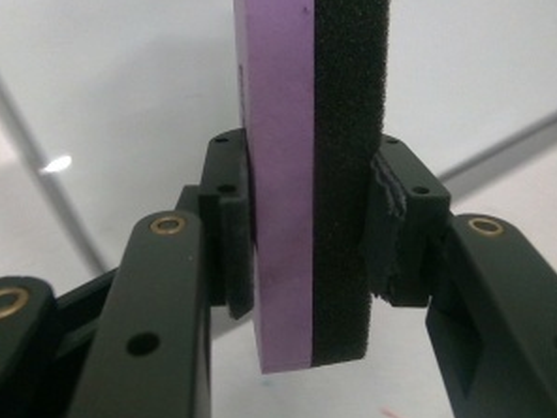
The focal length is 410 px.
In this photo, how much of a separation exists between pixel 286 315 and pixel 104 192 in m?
0.08

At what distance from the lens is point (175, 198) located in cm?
15.8

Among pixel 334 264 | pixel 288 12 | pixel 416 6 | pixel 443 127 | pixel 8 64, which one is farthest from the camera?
pixel 443 127

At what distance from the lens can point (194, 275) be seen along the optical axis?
6.5 cm

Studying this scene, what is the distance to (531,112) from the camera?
0.22 m

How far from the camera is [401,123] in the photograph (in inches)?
7.35

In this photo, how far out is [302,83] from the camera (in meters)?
0.09

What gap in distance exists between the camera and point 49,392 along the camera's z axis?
6.2cm

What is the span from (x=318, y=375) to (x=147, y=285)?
14.3 centimetres

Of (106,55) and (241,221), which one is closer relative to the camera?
(241,221)

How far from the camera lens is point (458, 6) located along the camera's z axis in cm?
18.2

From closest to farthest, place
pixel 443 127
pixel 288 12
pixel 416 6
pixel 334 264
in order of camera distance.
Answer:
pixel 288 12 → pixel 334 264 → pixel 416 6 → pixel 443 127

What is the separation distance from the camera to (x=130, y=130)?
14.5 centimetres

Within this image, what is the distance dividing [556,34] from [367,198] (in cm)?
18.5

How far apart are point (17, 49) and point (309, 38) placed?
10.0cm

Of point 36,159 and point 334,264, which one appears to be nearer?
point 334,264

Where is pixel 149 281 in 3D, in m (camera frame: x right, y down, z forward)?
(-0.020, 0.011, 0.063)

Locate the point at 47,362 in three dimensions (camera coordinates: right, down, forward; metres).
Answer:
(-0.035, 0.023, 0.061)

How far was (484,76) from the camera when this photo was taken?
0.20 meters

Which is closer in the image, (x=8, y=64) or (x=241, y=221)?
(x=241, y=221)

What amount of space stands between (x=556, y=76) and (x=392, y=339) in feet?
0.54

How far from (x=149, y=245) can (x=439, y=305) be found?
0.191 ft

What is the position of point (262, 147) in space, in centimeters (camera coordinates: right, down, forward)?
(-0.4, -1.4, 9.2)
